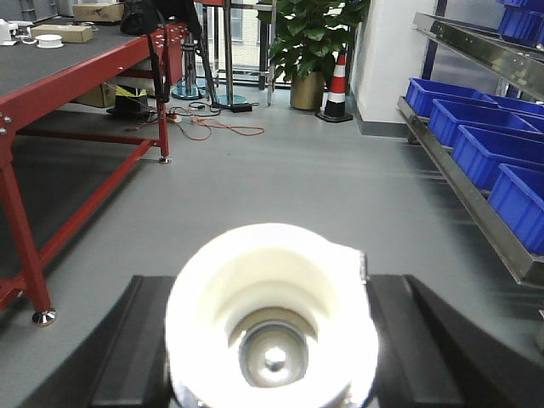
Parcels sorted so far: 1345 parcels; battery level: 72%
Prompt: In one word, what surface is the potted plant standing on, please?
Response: Floor

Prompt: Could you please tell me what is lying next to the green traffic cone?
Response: The traffic cone is actually orange and white rather than green, and a large potted plant stands next to it.

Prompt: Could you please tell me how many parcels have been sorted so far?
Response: So far, 1345 parcels have been sorted.

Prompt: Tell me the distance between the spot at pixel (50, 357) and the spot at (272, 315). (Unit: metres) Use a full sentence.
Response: The 3D distance between the spot at pixel (50, 357) and the spot at (272, 315) comes to 1.53 m.

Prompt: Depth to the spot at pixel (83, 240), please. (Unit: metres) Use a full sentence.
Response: From the viewpoint of this photo, the spot at pixel (83, 240) is 1.90 m away.

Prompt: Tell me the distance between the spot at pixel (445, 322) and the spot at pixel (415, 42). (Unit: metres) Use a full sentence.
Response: The real-world distance between the spot at pixel (445, 322) and the spot at pixel (415, 42) is approximately 2.98 m.

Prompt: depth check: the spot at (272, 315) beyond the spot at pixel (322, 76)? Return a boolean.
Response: False

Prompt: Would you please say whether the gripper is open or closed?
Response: I can't tell whether the gripper is open or closed, because no clear fingers or jaws are visible in the photo.

